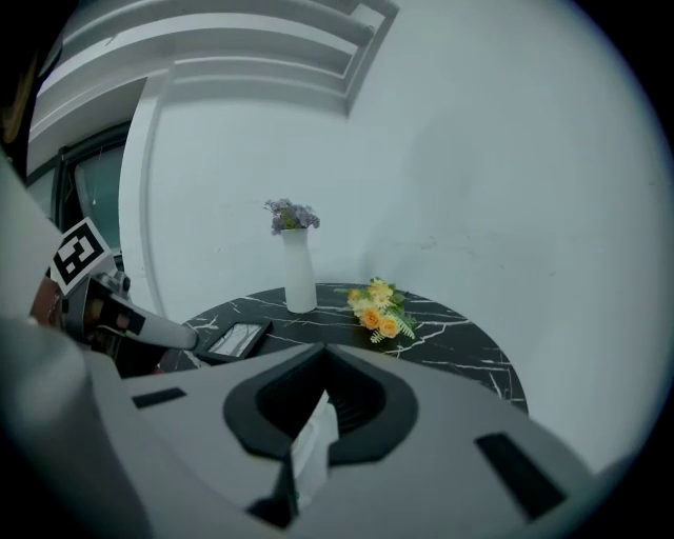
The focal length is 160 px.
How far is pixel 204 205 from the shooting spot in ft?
1.619

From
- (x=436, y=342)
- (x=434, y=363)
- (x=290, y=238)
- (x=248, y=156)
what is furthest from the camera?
(x=248, y=156)

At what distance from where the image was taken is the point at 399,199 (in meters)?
0.538

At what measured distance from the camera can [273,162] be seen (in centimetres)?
58.3

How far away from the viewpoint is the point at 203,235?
0.511 meters

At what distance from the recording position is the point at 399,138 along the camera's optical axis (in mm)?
465

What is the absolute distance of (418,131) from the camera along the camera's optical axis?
0.391 metres

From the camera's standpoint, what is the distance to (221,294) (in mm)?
572

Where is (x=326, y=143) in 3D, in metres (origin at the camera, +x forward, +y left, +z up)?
(0.672, 0.021, 0.622)

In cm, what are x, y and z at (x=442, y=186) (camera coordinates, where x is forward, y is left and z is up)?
(38.2, -32.9, 24.1)

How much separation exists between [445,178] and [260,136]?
72.7 centimetres

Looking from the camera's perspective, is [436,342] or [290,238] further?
[290,238]

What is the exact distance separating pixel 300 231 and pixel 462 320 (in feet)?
1.603

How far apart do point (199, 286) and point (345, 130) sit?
3.415 ft

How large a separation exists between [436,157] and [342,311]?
1.795 feet

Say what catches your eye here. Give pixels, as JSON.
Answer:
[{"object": "pack", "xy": [313, 447]}]

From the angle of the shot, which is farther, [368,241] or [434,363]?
[368,241]

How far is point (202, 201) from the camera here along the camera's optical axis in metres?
0.486
